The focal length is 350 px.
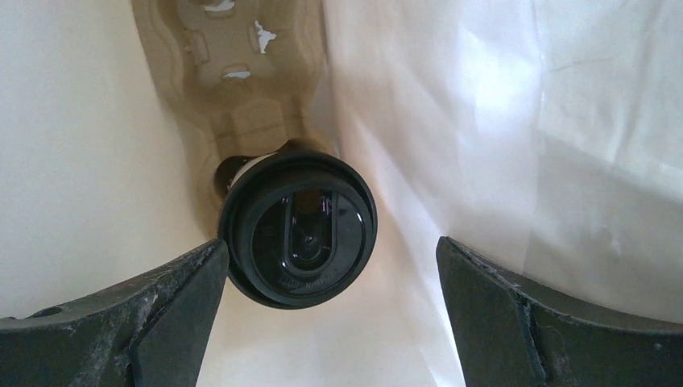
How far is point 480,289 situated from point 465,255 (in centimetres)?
1.7

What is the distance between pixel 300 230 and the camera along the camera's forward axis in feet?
0.536

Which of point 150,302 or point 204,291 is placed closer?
point 150,302

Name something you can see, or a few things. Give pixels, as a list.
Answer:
- pulp cup carrier (242, 121)

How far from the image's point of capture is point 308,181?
15.6 cm

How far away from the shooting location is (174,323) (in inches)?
3.90

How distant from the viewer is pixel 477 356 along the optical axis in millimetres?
107

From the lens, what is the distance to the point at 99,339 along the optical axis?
0.068 meters

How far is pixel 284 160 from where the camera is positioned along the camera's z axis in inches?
6.48

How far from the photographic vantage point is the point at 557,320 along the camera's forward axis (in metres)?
0.070

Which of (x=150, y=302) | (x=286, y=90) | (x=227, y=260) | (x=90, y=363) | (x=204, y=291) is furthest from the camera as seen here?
(x=286, y=90)

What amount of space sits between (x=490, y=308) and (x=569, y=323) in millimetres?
33

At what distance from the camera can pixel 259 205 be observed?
5.98 inches

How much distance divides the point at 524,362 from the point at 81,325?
0.307 ft

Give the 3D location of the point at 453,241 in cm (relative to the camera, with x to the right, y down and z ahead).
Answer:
(4.4, 1.8, 13.7)

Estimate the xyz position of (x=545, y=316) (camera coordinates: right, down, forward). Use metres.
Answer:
(0.044, 0.026, 0.074)

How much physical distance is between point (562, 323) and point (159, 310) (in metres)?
0.095

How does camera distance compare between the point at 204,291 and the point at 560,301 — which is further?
the point at 204,291
